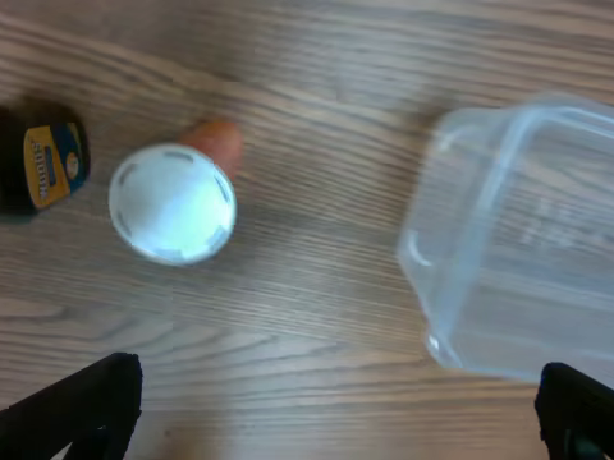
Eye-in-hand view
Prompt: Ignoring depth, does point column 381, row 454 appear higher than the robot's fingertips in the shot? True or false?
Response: False.

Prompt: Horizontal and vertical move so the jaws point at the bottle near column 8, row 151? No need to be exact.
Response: Left: 5 in, then up: 1 in.

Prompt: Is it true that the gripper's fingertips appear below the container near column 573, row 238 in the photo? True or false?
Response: True.

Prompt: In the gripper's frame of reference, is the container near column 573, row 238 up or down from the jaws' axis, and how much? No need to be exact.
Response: Down: 3 in.

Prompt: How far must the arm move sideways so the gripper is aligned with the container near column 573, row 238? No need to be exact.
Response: Right: 7 in.

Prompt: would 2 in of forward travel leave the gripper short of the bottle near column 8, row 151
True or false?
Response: True.

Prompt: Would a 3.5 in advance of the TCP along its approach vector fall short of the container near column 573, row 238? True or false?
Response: True.

